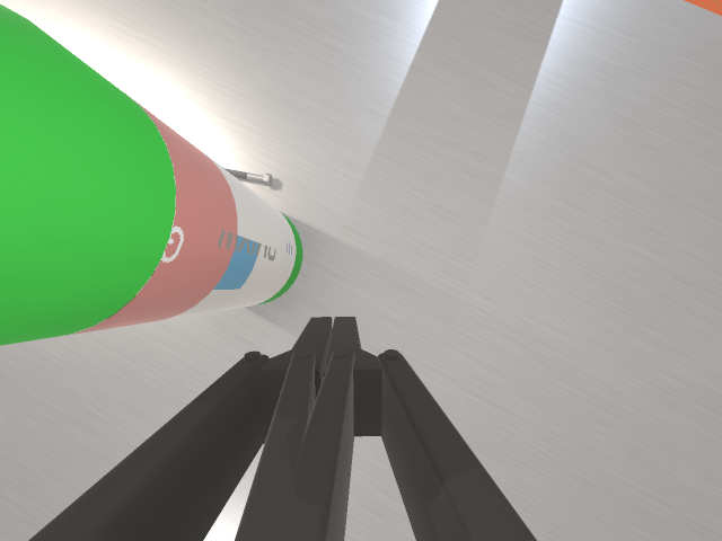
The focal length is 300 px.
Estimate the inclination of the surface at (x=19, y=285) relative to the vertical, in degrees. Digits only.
24
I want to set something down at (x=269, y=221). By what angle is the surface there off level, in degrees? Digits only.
90
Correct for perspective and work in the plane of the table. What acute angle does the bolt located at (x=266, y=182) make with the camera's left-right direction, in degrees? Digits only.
12
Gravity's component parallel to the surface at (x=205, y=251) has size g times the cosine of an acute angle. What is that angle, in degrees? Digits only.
0
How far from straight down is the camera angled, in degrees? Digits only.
4
